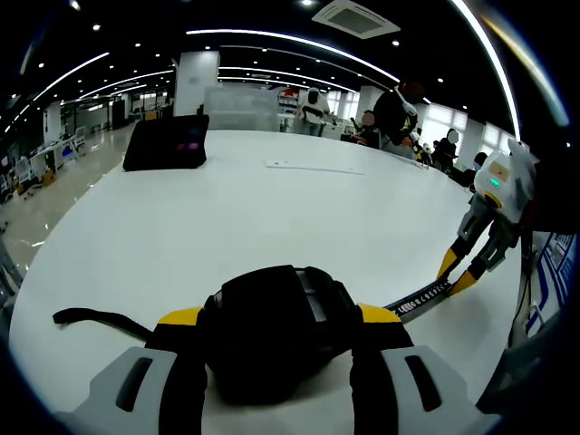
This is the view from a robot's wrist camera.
distance camera the point at (227,105)
In cm, please.
=> 94.6 cm.
Would the point at (337,88) be more than 200 cm from the camera in this shot? Answer yes or no.
=> Yes.
Tell me how far into the scene the case at (273,334) sits, measured from the camera. In cm, please.
=> 6.5 cm.
